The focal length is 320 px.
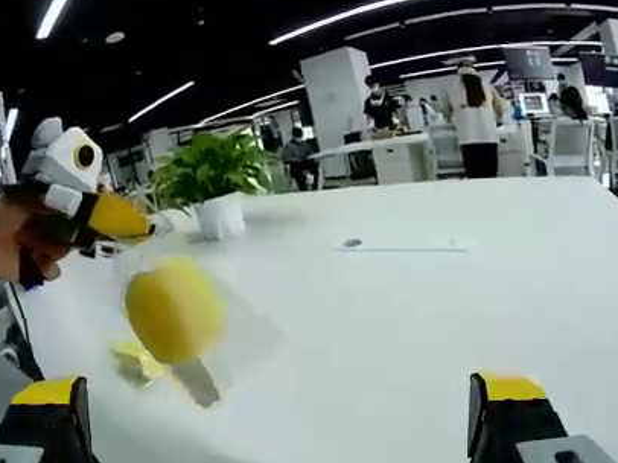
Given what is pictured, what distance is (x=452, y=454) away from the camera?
0.186 m

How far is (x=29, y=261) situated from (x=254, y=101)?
589.4 centimetres

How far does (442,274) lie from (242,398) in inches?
14.19

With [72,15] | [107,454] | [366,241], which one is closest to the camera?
[107,454]

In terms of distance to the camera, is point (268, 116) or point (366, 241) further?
point (268, 116)

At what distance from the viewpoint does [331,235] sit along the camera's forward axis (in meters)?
0.822

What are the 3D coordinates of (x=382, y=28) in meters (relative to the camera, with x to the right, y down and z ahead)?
(1.245, -3.229, 4.294)

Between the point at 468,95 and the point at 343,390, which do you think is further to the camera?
the point at 468,95

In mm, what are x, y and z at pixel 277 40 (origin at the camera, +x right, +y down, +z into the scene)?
(-375, -2642, 3863)

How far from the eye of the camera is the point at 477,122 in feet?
7.383

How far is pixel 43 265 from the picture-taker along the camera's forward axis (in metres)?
0.234

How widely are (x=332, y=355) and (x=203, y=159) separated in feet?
2.264

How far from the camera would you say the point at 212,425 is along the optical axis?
262 mm

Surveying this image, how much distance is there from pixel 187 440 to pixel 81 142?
0.312m

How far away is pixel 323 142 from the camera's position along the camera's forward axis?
18.272 ft

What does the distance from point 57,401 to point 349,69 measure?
566.1cm

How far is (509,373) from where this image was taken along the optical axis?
0.820 feet

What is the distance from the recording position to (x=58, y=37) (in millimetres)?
2089

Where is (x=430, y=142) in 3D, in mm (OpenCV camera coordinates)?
(1269, -923, 3093)

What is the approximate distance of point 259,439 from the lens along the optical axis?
242 mm

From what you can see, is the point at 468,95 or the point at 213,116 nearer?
the point at 468,95

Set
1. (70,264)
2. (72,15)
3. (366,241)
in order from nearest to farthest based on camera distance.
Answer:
(366,241)
(70,264)
(72,15)

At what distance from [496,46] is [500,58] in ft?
1.843
